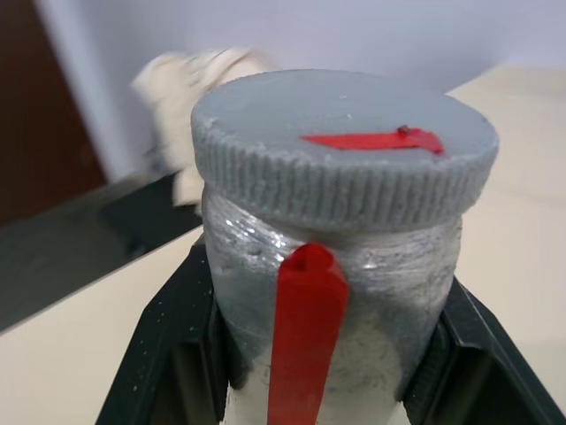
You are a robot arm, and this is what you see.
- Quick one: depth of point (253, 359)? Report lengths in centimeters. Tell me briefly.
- Point (253, 359) lies at roughly 6 cm from the camera.
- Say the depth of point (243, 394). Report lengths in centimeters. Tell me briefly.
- Point (243, 394) sits 7 cm from the camera.
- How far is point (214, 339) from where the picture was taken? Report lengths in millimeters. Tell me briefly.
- The depth of point (214, 339) is 61 mm.
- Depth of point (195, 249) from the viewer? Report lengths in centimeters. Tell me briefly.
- In this image, the depth of point (195, 249) is roughly 8 cm.
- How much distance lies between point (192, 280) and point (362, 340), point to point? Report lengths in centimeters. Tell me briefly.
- Measured point to point, point (192, 280) and point (362, 340) are 3 cm apart.
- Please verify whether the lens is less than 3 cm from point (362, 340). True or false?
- false
